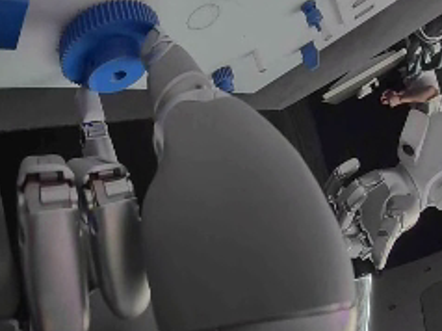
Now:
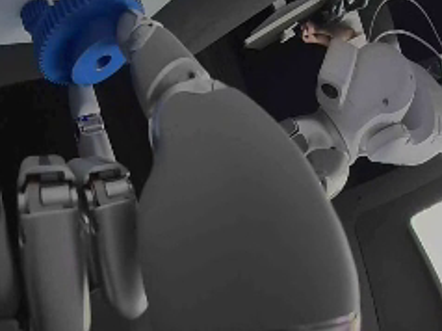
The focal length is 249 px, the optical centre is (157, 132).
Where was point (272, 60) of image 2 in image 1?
[348, 116]
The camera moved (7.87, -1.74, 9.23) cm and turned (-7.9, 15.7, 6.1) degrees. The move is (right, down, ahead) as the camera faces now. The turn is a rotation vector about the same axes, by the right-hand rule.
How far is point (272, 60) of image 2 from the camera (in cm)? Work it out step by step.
Same point in image 1: (348, 116)
Lens distortion: too large to triangulate
Estimated depth ≈ 249.3 cm
